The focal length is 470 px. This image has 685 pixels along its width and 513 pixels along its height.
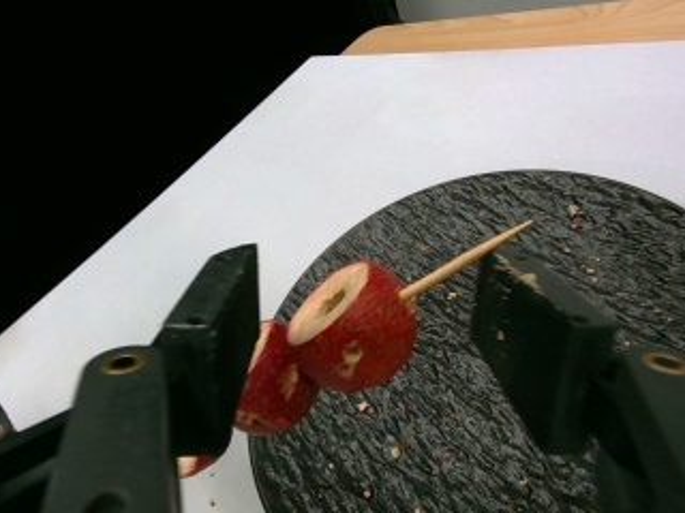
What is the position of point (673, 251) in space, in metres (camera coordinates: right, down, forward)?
(0.129, -0.002, 0.182)

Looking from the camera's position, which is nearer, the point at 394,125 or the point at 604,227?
the point at 604,227

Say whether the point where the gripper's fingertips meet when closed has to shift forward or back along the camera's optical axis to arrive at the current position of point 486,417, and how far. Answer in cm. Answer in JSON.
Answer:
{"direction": "forward", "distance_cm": 7.0}

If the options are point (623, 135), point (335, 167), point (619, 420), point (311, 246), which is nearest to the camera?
point (619, 420)

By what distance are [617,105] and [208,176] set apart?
1.235 feet

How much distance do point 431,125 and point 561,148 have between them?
108 millimetres

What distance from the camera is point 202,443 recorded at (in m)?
0.076

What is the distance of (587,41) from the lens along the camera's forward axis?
361 mm

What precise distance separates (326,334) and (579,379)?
4.2cm

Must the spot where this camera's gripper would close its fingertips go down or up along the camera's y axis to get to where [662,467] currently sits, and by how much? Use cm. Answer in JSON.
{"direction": "down", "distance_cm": 1.7}

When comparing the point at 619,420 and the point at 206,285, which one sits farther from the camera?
the point at 206,285

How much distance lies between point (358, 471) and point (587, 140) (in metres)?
0.220

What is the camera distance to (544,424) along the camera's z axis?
0.255 feet

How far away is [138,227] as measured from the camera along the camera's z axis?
1.611 ft

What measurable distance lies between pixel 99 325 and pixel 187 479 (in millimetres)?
203

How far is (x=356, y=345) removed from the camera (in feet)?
0.273

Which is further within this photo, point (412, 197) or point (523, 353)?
point (412, 197)

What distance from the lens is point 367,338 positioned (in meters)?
0.083

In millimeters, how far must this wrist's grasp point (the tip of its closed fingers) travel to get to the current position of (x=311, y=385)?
31

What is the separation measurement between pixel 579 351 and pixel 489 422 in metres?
0.121

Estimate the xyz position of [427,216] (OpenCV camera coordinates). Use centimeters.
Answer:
(4.7, -2.2, 25.9)

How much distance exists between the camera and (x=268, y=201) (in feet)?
1.296

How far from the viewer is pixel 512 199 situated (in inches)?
9.40

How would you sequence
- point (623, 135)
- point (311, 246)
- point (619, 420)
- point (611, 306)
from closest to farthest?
point (619, 420)
point (611, 306)
point (623, 135)
point (311, 246)

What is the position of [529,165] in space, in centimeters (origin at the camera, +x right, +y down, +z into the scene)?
(11.1, -5.4, 27.7)

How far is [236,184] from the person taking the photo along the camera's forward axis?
44.7 centimetres

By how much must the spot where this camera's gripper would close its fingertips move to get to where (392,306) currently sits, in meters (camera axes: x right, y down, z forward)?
(0.003, 0.003, -0.027)
